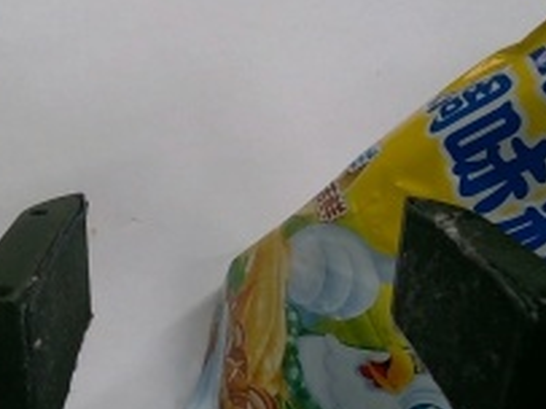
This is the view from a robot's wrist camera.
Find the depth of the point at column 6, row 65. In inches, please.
9.1 inches
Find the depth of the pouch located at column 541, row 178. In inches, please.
5.5 inches
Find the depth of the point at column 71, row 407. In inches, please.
7.0 inches
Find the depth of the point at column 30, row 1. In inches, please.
10.0 inches
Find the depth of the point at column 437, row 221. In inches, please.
3.9 inches
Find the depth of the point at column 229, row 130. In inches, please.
11.0 inches
